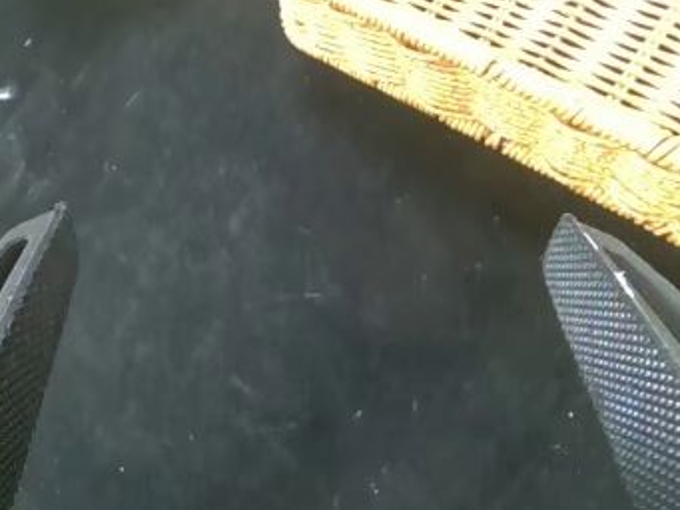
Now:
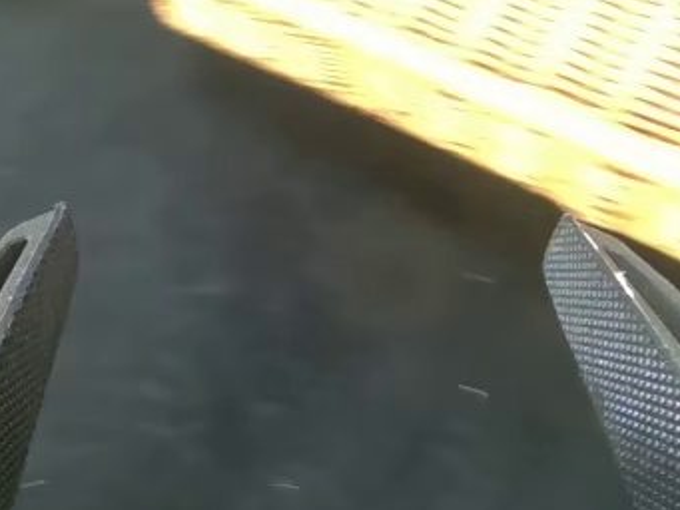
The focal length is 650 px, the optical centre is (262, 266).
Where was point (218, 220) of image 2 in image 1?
[318, 230]
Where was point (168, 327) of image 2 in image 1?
[261, 329]
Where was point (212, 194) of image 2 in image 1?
[313, 205]
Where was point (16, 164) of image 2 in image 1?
[120, 162]
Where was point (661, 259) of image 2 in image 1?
out of view
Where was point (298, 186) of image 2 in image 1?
[400, 204]
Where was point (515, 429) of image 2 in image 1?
[609, 456]
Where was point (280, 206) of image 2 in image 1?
[381, 221]
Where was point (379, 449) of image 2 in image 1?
[469, 464]
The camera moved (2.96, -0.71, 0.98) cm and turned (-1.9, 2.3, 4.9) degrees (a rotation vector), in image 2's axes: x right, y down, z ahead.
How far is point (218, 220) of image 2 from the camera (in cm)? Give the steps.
Same point in image 1: (318, 230)
Lens distortion: small
With the camera's turn undone = (318, 230) rotated by (1.9, -2.3, -4.9) degrees = (288, 205)
Shift in x = 288 − 218 = 70 px
Pixels from centre = 288 − 262 = 26 px
Depth = (focal length × move right − pixels from centre × move ahead) / shift = (650 × 2.96 − 26 × 0.98) / 70 = (1924 − 25.48) / 70 = 1898.52 / 70 = 27.1 cm
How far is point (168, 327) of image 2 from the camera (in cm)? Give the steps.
Same point in image 1: (261, 329)
Lens distortion: small
With the camera's turn undone = (261, 329) rotated by (1.9, -2.3, -4.9) degrees = (239, 308)
Shift in x = 239 − 168 = 71 px
Pixels from centre = 239 − 262 = -23 px
Depth = (focal length × move right − pixels from centre × move ahead) / shift = (650 × 2.96 − (-23) × 0.98) / 71 = (1924 − (-22.54)) / 71 = 1946.54 / 71 = 27.4 cm
